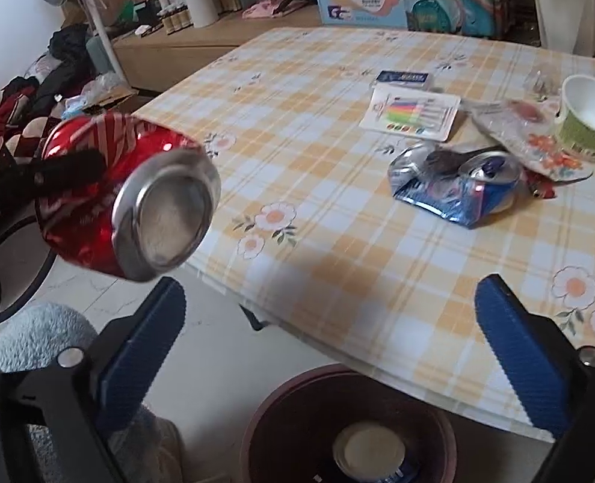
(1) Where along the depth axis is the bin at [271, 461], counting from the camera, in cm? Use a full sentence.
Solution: From the lens, the bin at [271, 461] is about 47.4 centimetres away.
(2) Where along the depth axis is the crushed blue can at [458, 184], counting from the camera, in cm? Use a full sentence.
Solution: From the lens, the crushed blue can at [458, 184] is about 29.3 centimetres away.
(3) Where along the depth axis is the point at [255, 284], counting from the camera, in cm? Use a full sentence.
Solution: From the lens, the point at [255, 284] is about 31.5 centimetres away.
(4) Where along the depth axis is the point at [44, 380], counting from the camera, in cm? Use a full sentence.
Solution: From the lens, the point at [44, 380] is about 6.5 centimetres away.
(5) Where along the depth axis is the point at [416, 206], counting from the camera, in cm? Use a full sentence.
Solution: From the lens, the point at [416, 206] is about 31.4 centimetres away.
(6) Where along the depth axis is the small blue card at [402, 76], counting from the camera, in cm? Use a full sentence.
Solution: From the lens, the small blue card at [402, 76] is about 43.2 centimetres away.
